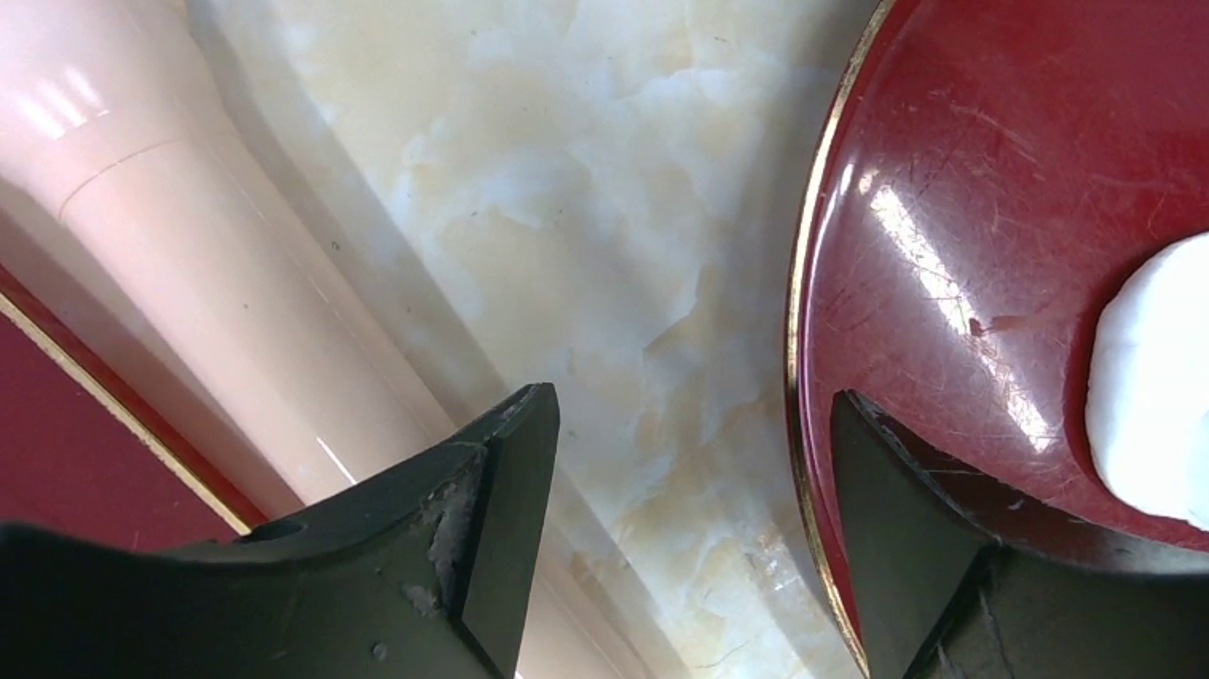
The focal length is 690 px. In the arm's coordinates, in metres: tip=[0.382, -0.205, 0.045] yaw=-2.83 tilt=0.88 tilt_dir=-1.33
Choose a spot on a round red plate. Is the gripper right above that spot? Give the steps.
Round red plate: at (1091, 110)
Spot straight below the gripper: (679, 395)
Gap right in the picture ~ 0.107 m
Gap up in the picture ~ 0.075 m
Picture right, in the arm's axes = (cos(yaw), sin(yaw)) = (cos(-2.83), sin(-2.83)) = (-0.952, -0.307)
Picture up, in the arm's axes = (-sin(yaw), cos(yaw)) = (0.307, -0.952)
Move = gap right * picture right + gap up * picture up = 0.107 * (-0.952, -0.307) + 0.075 * (0.307, -0.952) = (-0.079, -0.104) m
New position = tip + move = (0.382, -0.205) + (-0.079, -0.104) = (0.303, -0.309) m
Length of the move = sqrt((-0.079)**2 + (-0.104)**2) = 0.131 m
Lined up (within 0.02 m)? 0.131 >= 0.02, so no
